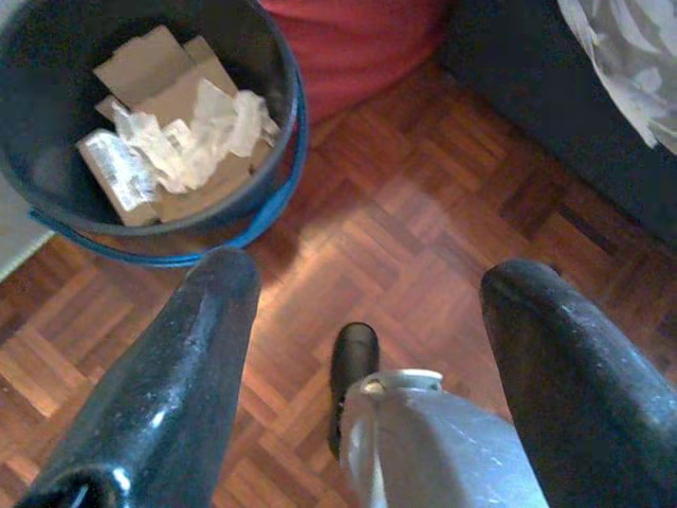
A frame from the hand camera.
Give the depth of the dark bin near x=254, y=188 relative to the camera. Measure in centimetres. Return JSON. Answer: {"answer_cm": 42.9}
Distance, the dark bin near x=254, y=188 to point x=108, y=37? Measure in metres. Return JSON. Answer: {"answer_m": 0.260}
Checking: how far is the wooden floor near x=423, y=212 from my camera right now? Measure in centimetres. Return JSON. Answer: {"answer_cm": 70.1}
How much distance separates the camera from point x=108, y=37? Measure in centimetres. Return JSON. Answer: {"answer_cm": 48.4}
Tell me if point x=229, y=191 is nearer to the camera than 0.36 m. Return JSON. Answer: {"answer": false}
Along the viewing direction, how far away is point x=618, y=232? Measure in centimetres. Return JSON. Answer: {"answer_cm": 70.0}
